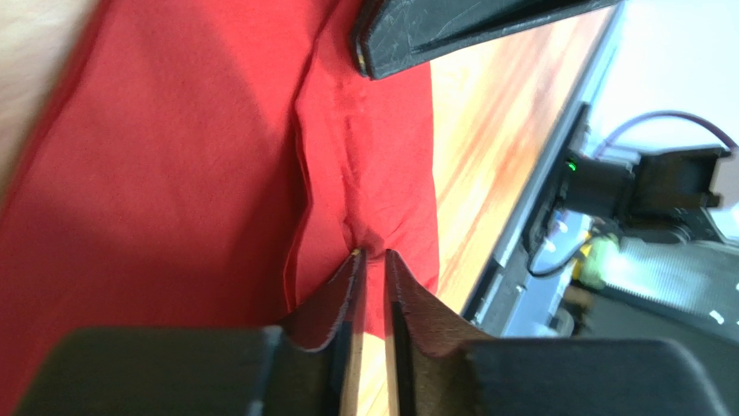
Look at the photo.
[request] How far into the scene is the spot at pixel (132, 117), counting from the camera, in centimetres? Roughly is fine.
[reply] Depth: 8 cm.
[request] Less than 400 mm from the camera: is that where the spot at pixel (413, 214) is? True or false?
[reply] True
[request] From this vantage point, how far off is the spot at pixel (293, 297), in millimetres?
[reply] The spot at pixel (293, 297) sits about 124 mm away.
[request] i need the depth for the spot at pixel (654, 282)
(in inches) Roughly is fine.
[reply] Its depth is about 150 in.
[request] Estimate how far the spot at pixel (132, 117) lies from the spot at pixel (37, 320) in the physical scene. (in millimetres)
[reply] The distance is about 43 mm.
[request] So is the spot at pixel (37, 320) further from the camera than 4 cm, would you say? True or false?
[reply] True
